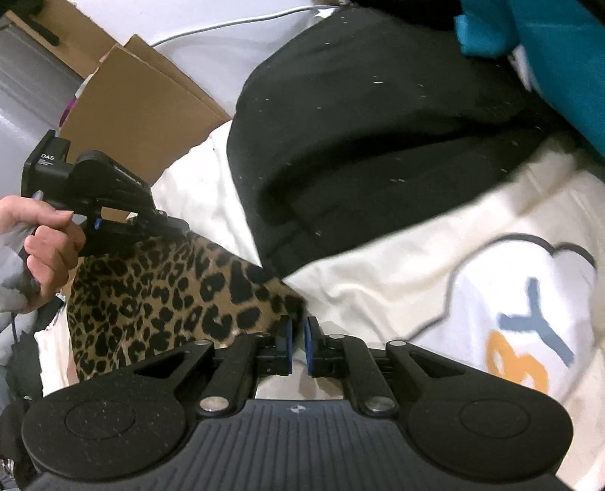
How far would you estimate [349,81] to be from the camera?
20.5 centimetres

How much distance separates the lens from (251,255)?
232 mm

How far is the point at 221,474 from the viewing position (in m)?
0.03

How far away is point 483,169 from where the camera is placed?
0.479ft

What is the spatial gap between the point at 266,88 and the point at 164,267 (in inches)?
9.04

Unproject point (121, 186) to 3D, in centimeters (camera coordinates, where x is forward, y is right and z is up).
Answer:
(23.1, -17.6, 6.8)

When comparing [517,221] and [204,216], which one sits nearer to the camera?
[517,221]

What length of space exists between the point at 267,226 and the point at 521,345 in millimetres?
194

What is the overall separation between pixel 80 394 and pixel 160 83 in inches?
18.61

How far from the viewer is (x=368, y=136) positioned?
181 mm

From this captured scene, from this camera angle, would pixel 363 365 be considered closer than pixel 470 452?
No

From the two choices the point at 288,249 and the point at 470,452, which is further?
the point at 288,249

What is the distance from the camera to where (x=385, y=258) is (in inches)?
6.54

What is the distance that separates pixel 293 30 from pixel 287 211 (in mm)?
361

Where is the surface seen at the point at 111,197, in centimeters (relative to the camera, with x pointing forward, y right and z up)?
(23.5, -19.1, 5.9)

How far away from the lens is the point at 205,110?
1.393 ft

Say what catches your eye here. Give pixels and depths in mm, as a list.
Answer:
- cream printed sweatshirt (473, 287): 128 mm

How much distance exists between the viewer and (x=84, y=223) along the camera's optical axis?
23.8 cm
